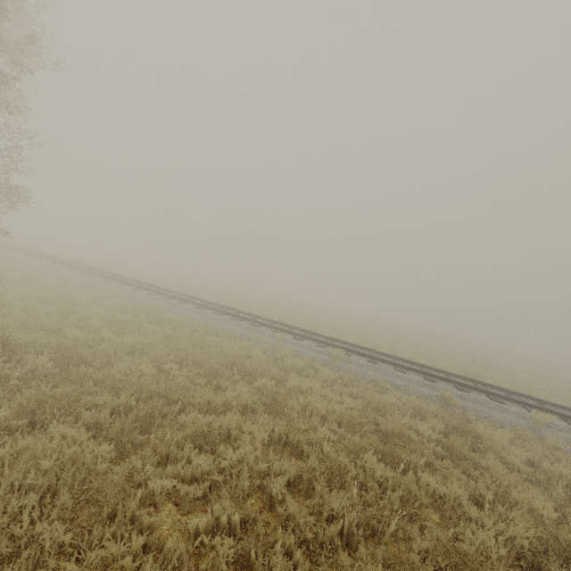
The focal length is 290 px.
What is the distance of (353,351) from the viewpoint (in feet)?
39.7

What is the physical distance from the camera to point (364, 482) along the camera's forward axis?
4781mm

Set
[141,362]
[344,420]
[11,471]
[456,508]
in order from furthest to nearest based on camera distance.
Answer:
[141,362], [344,420], [456,508], [11,471]

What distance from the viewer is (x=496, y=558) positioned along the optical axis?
141 inches

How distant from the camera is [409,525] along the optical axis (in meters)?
4.28

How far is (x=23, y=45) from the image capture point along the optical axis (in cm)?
870

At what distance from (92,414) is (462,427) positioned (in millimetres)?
8792

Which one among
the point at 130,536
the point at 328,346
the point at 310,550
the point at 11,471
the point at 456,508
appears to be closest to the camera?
the point at 130,536

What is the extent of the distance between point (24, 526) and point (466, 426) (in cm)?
850

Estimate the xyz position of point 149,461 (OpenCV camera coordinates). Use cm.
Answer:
(-193, 250, 405)

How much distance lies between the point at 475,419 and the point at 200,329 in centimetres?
960

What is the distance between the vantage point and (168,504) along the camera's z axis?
368 centimetres

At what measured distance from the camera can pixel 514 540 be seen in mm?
3910

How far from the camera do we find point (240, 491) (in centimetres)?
384

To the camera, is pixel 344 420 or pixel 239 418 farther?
pixel 344 420

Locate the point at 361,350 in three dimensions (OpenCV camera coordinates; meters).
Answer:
(3.58, 3.04, 13.40)

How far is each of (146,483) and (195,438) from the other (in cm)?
97

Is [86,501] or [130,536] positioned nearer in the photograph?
[130,536]

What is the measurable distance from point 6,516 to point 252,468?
2.58 m

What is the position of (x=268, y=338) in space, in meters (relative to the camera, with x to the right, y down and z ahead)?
(-0.70, 2.27, 12.19)

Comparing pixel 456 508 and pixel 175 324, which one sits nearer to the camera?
pixel 456 508
